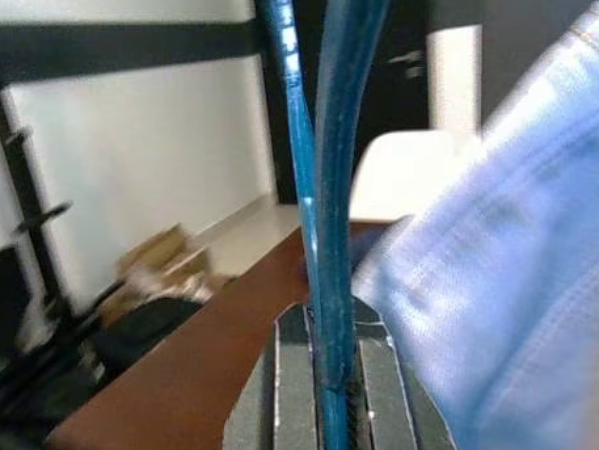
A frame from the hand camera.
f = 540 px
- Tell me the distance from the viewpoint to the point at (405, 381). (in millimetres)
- 79 millimetres or so.
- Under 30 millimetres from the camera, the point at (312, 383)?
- No
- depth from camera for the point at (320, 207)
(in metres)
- Its depth is about 0.073 metres.
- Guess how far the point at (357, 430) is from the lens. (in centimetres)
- I'd estimate 7.5 centimetres.
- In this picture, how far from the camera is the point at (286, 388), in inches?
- Estimated at 3.1 inches.
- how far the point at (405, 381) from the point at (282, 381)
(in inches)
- approx 0.7 inches
